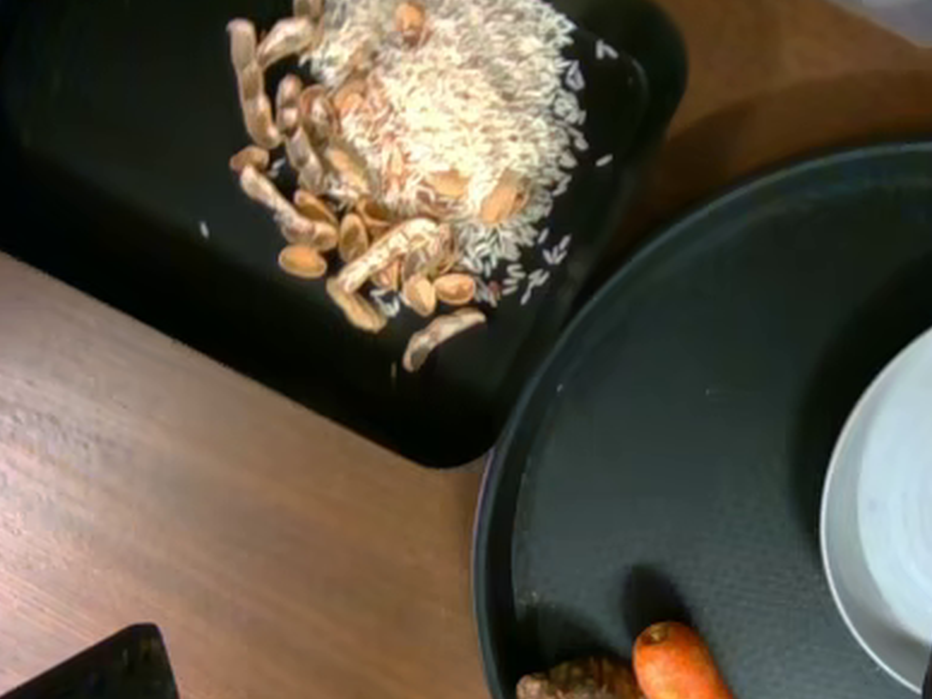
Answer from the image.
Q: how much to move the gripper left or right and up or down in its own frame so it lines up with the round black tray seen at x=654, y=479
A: 1.7 inches to the right, 4.3 inches down
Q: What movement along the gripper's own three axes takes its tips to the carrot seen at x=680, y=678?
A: 2.1 inches to the right, 7.0 inches down, 6.6 inches forward
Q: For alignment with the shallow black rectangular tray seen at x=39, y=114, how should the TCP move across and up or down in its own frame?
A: 8.2 inches to the left, 1.4 inches up
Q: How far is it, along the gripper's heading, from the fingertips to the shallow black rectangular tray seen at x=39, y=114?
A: 10.2 inches
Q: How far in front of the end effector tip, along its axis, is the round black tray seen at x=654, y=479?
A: 8.5 inches
